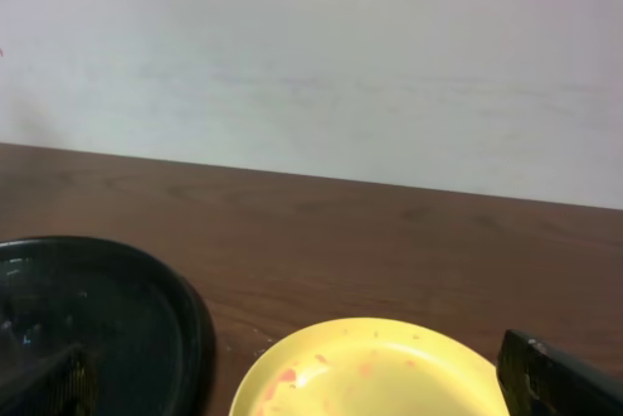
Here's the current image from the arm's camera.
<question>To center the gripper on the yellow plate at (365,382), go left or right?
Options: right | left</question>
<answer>right</answer>
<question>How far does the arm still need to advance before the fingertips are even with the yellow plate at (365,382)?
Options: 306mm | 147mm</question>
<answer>147mm</answer>
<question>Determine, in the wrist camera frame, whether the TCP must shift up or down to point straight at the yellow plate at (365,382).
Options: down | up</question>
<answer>down</answer>
